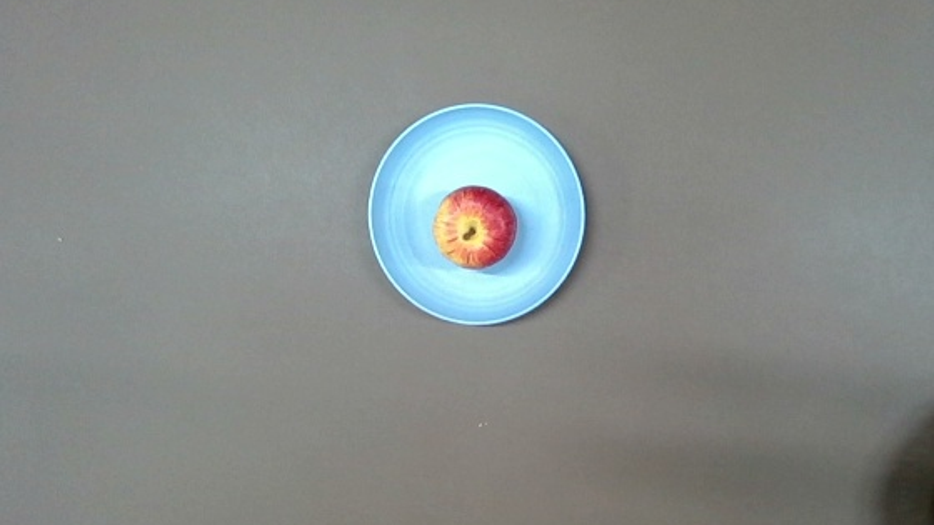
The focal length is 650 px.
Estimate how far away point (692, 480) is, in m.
0.64
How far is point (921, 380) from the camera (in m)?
0.62
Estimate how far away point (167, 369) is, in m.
0.65
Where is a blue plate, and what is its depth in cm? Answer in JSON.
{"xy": [464, 145], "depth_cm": 59.7}
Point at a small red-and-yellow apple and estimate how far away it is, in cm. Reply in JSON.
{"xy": [476, 225], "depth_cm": 55.1}
